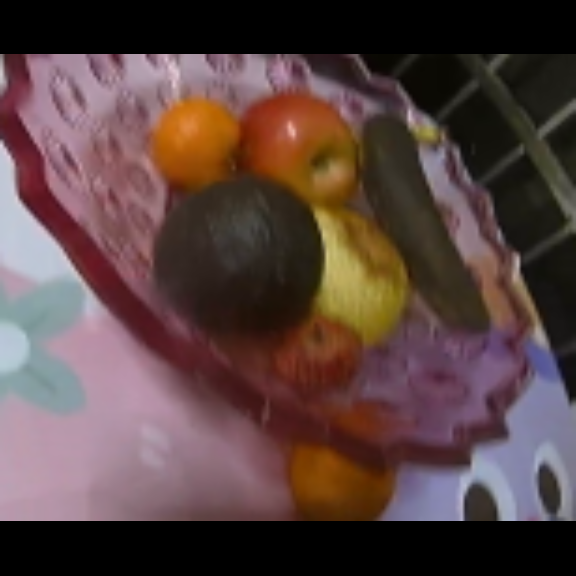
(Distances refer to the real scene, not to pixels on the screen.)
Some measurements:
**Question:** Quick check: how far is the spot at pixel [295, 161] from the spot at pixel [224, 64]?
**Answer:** 89 millimetres.

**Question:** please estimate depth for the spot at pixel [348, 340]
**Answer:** 186 millimetres.

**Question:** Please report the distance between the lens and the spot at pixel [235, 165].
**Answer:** 250 millimetres.

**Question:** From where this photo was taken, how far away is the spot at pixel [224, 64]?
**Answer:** 296 millimetres.

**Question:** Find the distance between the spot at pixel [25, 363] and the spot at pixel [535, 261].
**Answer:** 588 millimetres.

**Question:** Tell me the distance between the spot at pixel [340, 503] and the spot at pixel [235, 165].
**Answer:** 157 millimetres.

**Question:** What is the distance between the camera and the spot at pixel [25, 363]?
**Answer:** 177 millimetres.

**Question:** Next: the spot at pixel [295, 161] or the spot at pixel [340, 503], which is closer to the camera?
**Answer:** The spot at pixel [340, 503].

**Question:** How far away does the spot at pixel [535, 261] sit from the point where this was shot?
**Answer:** 603 millimetres.

